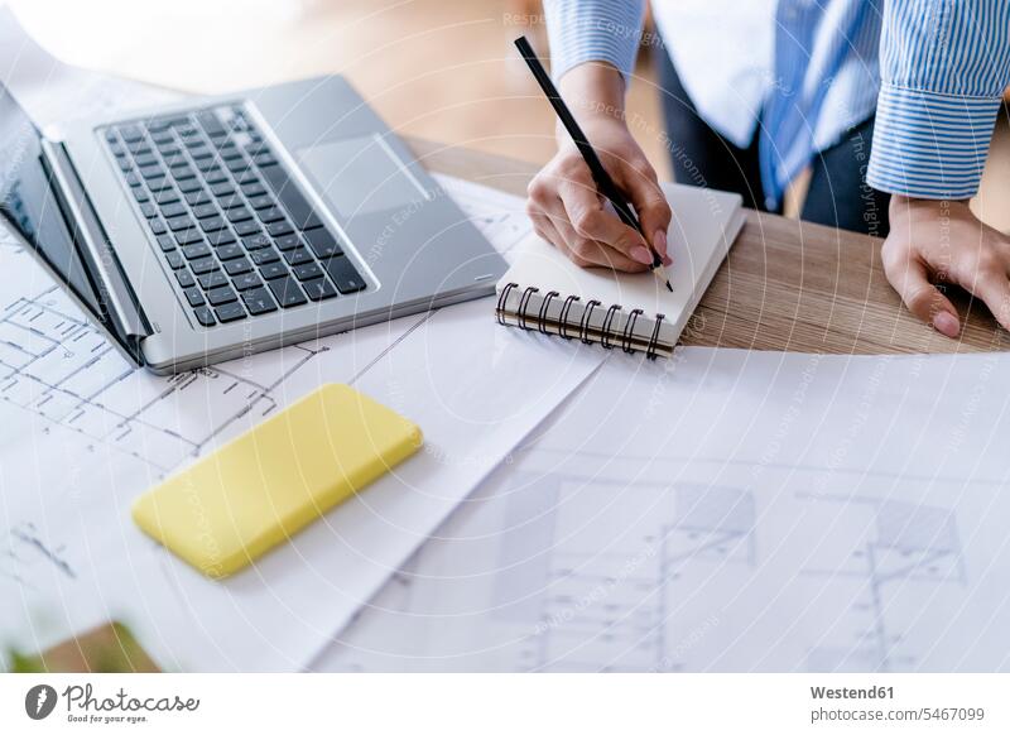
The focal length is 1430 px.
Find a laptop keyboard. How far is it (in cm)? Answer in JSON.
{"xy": [229, 215], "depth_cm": 88.8}
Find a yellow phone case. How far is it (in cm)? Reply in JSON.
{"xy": [274, 480], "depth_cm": 71.8}
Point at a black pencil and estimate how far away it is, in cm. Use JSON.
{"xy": [588, 152], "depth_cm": 83.7}
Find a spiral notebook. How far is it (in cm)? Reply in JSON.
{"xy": [624, 294], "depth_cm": 81.3}
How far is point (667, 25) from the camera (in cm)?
107.0
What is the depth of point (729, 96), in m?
1.039
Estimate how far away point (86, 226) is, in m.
0.879
